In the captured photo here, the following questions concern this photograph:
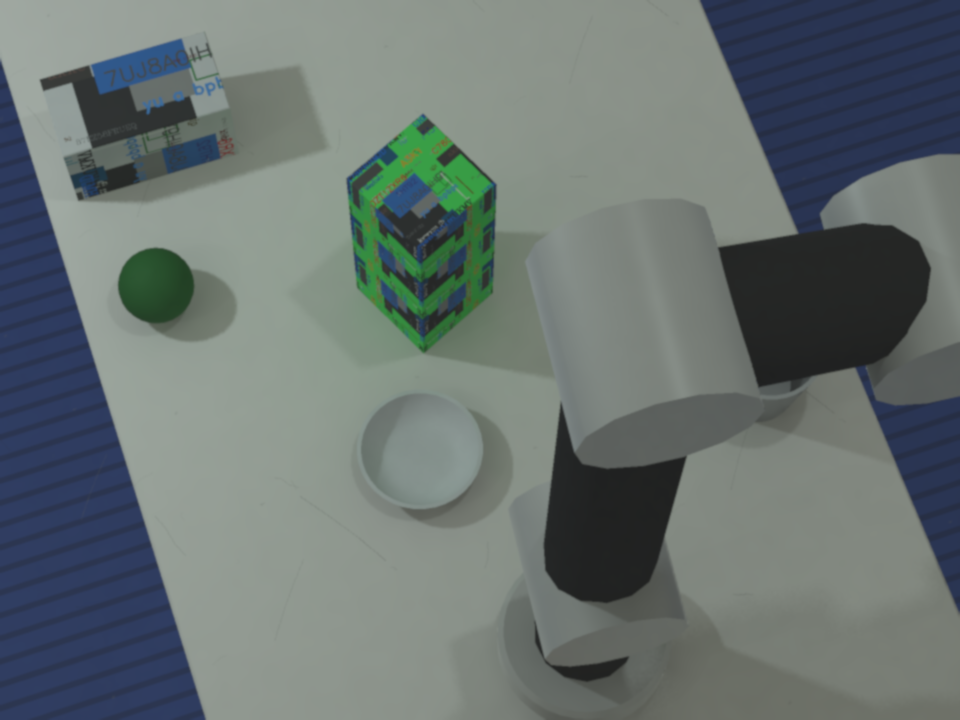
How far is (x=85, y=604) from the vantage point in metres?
2.428

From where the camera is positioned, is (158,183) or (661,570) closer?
(661,570)

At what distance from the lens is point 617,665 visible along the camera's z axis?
5.597 feet

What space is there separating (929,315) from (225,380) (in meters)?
0.718

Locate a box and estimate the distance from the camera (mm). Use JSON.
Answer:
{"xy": [423, 232], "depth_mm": 1661}

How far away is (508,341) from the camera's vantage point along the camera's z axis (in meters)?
1.843

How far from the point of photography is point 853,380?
1.835 metres

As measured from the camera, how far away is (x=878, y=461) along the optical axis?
5.948ft

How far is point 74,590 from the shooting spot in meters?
2.433

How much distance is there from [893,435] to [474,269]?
2.763 ft

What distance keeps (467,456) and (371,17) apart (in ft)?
1.211

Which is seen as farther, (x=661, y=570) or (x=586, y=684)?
(x=586, y=684)

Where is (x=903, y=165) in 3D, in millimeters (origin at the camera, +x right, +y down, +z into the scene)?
(215, -99, 1267)

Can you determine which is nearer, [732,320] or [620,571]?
[732,320]

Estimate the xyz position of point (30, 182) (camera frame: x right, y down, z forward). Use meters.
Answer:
(-0.465, -0.184, 2.585)

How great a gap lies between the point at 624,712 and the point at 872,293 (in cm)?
57.5

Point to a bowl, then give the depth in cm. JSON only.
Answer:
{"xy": [419, 449], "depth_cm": 180.9}

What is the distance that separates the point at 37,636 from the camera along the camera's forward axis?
241.7cm

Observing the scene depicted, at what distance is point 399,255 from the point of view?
5.591 feet
